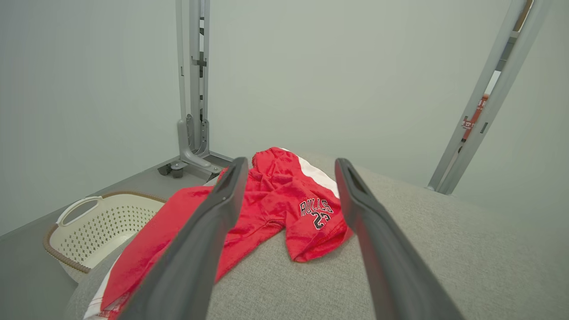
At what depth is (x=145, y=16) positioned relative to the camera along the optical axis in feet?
2.180

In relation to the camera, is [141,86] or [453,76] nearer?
[453,76]

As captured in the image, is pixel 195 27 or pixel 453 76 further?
pixel 195 27

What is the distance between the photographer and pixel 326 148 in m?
0.874

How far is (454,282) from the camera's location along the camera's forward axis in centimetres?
25.9

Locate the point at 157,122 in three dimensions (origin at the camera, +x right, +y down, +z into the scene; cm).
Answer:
(-48.9, -11.7, 83.2)

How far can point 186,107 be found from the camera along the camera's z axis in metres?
0.937

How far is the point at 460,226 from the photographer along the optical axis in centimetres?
35.8

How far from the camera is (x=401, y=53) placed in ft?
2.188

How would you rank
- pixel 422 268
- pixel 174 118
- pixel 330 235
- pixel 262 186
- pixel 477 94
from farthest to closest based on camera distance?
pixel 174 118 → pixel 477 94 → pixel 262 186 → pixel 330 235 → pixel 422 268

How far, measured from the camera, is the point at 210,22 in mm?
866

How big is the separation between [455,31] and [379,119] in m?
0.320

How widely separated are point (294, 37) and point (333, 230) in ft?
2.305

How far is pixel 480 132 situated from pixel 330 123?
469 millimetres

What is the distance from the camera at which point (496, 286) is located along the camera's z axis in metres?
0.258

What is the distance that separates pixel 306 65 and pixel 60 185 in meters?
0.850

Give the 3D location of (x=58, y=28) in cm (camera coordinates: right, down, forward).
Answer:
(-53.8, -29.7, 48.4)

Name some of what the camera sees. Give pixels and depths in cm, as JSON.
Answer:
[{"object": "basket", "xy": [98, 222], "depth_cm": 59.3}, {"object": "shorts", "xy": [271, 200], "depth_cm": 32.7}]
